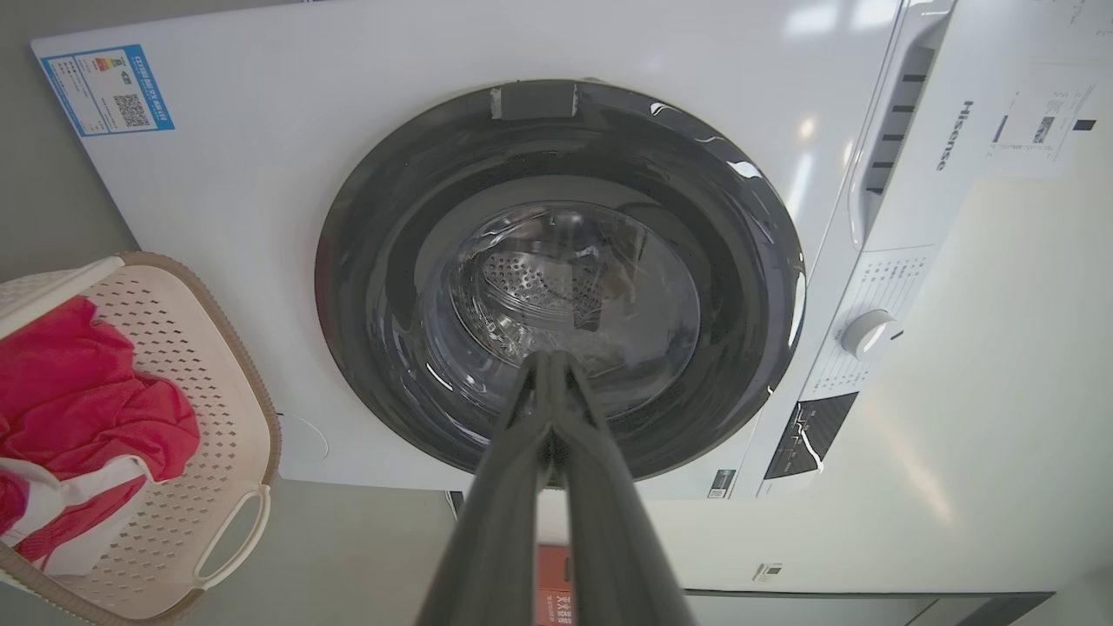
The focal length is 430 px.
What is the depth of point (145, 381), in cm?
43.9
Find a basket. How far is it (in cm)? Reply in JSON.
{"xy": [144, 585], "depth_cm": 37.8}
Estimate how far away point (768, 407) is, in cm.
51.3
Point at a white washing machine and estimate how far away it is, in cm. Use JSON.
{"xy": [457, 185], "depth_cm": 37.4}
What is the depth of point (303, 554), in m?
0.765
